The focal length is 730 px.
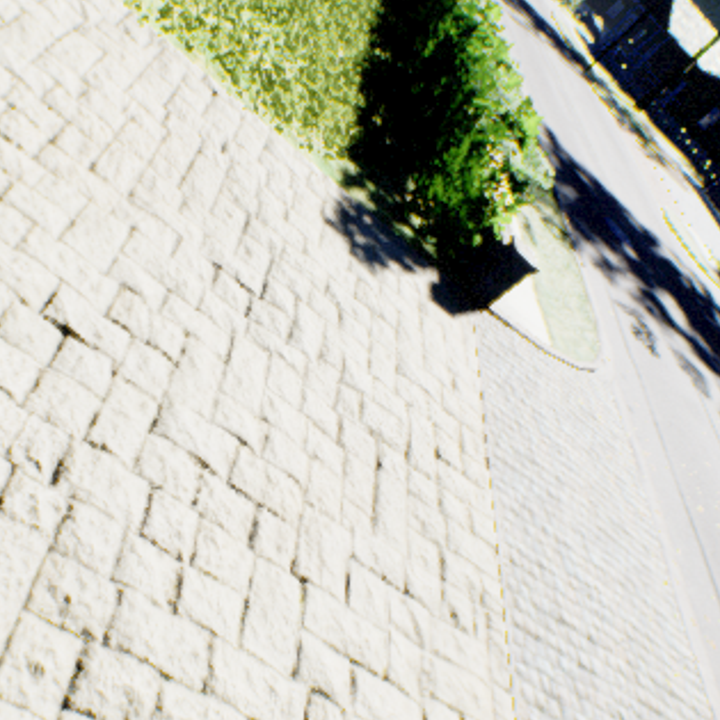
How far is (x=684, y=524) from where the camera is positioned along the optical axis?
11.3 m

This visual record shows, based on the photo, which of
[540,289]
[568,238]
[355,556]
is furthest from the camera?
[568,238]

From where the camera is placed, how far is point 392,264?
955 centimetres

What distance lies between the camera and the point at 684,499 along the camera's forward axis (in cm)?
1198

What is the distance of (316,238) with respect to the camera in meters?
8.47

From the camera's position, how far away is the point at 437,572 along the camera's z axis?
20.7 ft

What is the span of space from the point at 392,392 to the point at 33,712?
193 inches

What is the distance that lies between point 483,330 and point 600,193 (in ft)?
50.5

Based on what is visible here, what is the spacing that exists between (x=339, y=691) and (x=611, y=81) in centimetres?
5929

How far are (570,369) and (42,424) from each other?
9073 mm

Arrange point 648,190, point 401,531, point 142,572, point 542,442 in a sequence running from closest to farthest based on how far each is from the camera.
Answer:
point 142,572 → point 401,531 → point 542,442 → point 648,190

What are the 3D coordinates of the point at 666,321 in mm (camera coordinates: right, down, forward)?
(7345, -892, 19203)

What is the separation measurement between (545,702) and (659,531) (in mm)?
4806

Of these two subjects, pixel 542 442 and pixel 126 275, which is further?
pixel 542 442

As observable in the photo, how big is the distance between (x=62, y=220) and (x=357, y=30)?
37.5 feet

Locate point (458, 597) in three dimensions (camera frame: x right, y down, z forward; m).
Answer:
(0.80, 2.04, 6.31)

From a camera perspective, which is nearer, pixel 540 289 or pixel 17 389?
pixel 17 389

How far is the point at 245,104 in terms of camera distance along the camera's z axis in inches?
367

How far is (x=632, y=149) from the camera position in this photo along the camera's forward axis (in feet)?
123

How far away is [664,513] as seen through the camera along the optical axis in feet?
35.9

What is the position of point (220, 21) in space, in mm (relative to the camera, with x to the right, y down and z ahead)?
(-1992, -4685, 10226)

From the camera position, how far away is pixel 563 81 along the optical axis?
35.7 metres

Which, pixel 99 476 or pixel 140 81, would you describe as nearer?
pixel 99 476
